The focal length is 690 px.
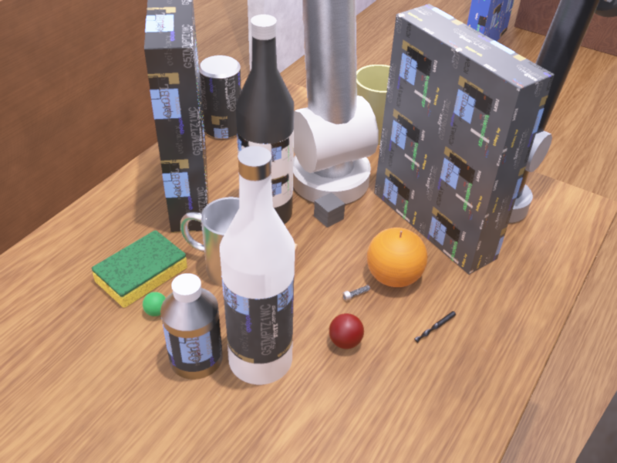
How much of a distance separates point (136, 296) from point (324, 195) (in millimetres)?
309

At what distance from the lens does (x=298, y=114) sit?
984 millimetres

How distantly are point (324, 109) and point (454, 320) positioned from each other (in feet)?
1.10

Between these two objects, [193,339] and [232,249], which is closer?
[232,249]

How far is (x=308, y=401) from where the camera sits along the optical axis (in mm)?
787

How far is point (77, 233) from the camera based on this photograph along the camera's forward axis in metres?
0.98

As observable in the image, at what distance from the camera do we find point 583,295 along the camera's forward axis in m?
1.82

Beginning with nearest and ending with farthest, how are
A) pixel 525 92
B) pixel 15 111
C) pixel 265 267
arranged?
pixel 265 267, pixel 525 92, pixel 15 111

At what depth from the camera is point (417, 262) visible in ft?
2.88

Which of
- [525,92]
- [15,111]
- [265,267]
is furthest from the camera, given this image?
[15,111]

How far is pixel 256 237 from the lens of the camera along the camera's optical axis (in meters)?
0.66

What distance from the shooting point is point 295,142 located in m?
1.02

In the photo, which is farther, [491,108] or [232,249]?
[491,108]

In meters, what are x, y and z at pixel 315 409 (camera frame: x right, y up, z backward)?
(0.007, -0.200, -0.780)

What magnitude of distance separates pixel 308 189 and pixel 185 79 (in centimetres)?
27.7

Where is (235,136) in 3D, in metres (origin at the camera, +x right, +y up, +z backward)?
(-0.122, 0.158, -1.155)

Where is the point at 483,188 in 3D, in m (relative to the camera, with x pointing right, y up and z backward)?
(0.215, 0.052, -0.847)

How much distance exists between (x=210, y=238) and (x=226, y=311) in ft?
0.47

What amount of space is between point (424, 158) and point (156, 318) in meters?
0.41

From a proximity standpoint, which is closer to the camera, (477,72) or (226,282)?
(226,282)

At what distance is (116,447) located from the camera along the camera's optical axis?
73.9 cm

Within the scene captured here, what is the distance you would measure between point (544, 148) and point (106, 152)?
2.720 ft

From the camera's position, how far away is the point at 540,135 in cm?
93.0
